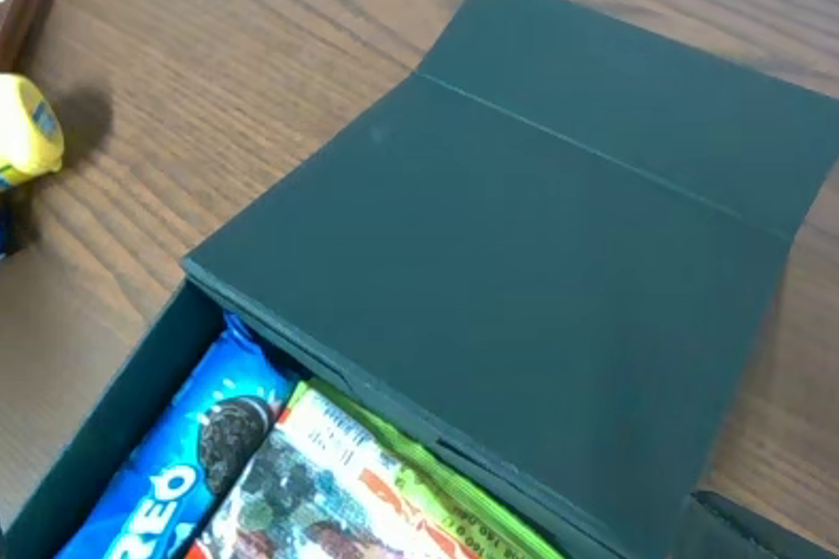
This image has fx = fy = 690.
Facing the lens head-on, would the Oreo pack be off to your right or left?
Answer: right
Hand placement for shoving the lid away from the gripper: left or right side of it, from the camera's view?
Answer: left
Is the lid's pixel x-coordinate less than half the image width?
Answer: no
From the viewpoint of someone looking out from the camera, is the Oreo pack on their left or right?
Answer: left
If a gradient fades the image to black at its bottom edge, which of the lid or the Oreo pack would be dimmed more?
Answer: the Oreo pack
